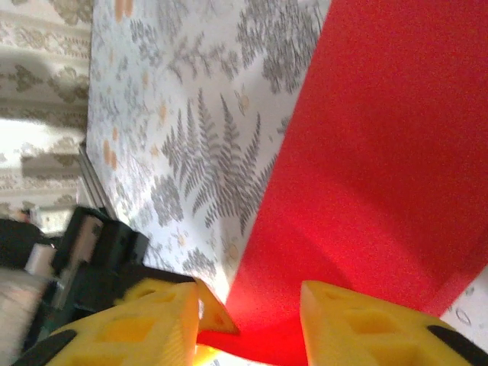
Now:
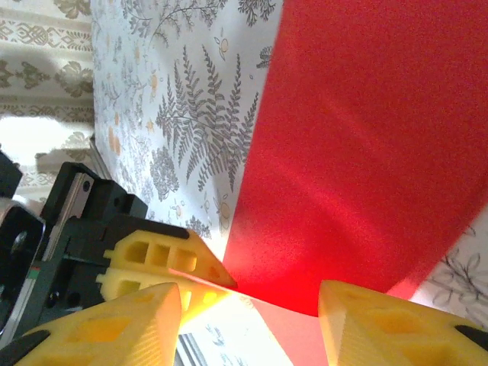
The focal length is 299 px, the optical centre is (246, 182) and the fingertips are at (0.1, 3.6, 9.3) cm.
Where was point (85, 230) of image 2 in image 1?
[96, 279]
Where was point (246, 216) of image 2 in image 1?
[254, 263]
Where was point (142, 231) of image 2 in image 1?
[150, 279]
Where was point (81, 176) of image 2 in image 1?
[90, 220]
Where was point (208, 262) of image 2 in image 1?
[214, 310]
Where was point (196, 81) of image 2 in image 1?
[211, 125]
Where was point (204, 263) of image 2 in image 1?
[210, 311]
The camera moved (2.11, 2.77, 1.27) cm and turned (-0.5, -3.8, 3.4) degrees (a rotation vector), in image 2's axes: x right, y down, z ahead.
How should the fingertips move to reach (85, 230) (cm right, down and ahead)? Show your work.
Same point in image 1: (96, 279)
Lens distortion: small
With the camera's turn undone = (96, 279) rotated by (0.5, 3.8, -3.4) degrees = (126, 281)
Shift in y = 281 - 230 = 51 px
Pixels from centre = 281 - 182 = 99 px
Depth = (focal length * move down - pixels from centre * move ahead) / shift = (299 * 2.77 - 99 * 1.27) / 51 = (828.23 - 125.73) / 51 = 702.5 / 51 = 13.8 cm
Right of the camera = (x - centre x) * depth / focal length = (85 - 246) * 13.8 / 299 = -7.4 cm
Down from the camera = (y - centre y) * depth / focal length = (230 - 182) * 13.8 / 299 = 2.2 cm
Offset = (right, down, depth) - fingertips = (-7.4, 2.2, 13.8) - (0.1, 3.6, 9.3) = (-7.5, -1.4, 4.5) cm
Is that point where the fingertips would close? no
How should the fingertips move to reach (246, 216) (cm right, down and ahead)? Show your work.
Same point in image 1: (254, 263)
Lens distortion: small
With the camera's turn undone = (254, 263) rotated by (0.5, 3.8, -3.4) degrees = (279, 259)
Shift in y = 259 - 216 = 43 px
Pixels from centre = 259 - 182 = 77 px
Depth = (focal length * move down - pixels from centre * move ahead) / shift = (299 * 2.77 - 77 * 1.27) / 43 = (828.23 - 97.79) / 43 = 730.44 / 43 = 17.0 cm
Right of the camera = (x - centre x) * depth / focal length = (246 - 246) * 17.0 / 299 = 0.0 cm
Down from the camera = (y - centre y) * depth / focal length = (216 - 182) * 17.0 / 299 = 1.9 cm
Offset = (right, down, depth) - fingertips = (0.0, 1.9, 17.0) - (0.1, 3.6, 9.3) = (-0.1, -1.7, 7.7) cm
Is that point where the fingertips would close? no
